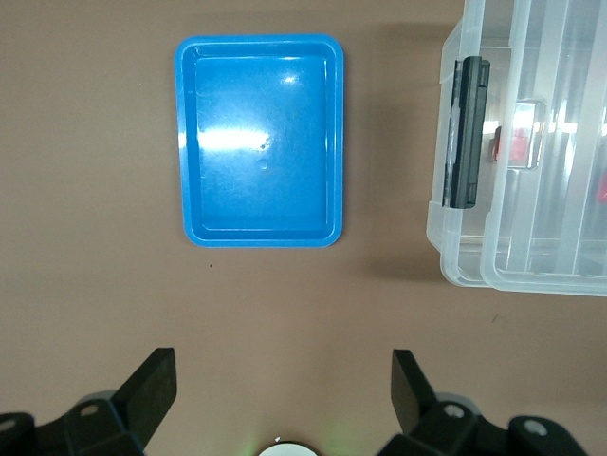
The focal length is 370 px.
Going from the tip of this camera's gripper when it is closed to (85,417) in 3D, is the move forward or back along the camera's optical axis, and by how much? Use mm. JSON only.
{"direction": "back", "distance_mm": 63}

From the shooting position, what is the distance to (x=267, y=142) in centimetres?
61.6

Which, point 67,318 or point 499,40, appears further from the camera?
point 67,318

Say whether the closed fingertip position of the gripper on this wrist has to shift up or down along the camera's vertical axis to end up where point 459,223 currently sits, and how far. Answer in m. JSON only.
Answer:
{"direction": "up", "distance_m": 0.073}

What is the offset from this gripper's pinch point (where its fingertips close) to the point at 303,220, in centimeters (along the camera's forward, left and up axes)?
(47.6, -0.6, 8.2)

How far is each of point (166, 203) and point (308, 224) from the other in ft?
0.823

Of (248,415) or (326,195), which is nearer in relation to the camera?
(326,195)

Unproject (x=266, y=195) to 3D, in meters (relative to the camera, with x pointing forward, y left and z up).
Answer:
(0.633, 0.069, 0.063)

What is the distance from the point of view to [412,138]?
2.015 feet

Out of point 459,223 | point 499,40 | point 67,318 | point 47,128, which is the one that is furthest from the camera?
point 67,318

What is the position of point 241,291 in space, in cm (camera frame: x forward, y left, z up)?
(66.7, 11.8, -10.7)

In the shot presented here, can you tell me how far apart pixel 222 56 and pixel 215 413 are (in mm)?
650

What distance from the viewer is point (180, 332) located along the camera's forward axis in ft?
2.242

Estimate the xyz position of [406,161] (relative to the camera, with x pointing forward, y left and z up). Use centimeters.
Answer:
(62.1, -16.9, 12.0)

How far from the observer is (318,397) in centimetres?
70.3

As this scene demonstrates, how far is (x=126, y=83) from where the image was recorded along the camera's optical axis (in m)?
0.604

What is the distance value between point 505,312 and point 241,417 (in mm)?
537

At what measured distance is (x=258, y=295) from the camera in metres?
0.668

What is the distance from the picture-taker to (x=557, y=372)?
68.7cm

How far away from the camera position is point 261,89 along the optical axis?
600 millimetres

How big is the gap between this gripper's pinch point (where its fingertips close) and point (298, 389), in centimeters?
58.8

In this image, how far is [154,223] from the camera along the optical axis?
0.647 meters

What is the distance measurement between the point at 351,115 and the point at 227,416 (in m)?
0.608

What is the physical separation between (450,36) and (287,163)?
32.2cm

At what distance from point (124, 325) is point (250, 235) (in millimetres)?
299

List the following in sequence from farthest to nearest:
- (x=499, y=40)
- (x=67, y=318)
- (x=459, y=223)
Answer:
(x=67, y=318) → (x=499, y=40) → (x=459, y=223)
